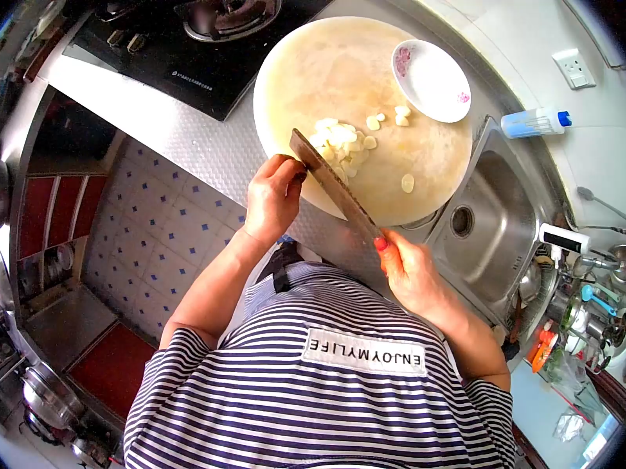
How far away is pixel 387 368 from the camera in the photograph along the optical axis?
0.669 ft

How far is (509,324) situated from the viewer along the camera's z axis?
53.7 centimetres

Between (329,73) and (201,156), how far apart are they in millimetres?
268

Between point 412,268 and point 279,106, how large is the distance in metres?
0.308

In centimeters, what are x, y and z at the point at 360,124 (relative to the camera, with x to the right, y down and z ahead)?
(8.1, -18.4, 36.6)

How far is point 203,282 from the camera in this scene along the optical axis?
0.298m

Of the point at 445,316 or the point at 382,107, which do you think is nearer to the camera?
the point at 445,316

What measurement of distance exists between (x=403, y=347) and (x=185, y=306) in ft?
0.918

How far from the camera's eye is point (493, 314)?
517 millimetres

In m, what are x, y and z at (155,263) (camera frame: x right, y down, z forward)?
(-0.971, 0.173, 1.246)

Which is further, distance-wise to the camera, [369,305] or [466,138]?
[466,138]

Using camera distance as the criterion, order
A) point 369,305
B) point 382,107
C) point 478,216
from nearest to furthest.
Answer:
1. point 369,305
2. point 382,107
3. point 478,216

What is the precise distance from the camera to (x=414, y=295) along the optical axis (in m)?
0.257

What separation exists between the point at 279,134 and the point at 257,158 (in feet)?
0.211

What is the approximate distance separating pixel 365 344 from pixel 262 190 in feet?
0.707

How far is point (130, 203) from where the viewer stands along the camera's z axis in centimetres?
114.1

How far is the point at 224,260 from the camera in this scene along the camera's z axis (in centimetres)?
30.8

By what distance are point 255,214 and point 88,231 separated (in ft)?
5.558

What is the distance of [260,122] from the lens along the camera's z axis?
34.8 cm

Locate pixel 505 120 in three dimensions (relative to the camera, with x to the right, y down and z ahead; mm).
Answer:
(512, -305, 424)

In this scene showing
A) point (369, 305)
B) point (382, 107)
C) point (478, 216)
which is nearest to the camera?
point (369, 305)

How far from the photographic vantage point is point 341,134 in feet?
1.148
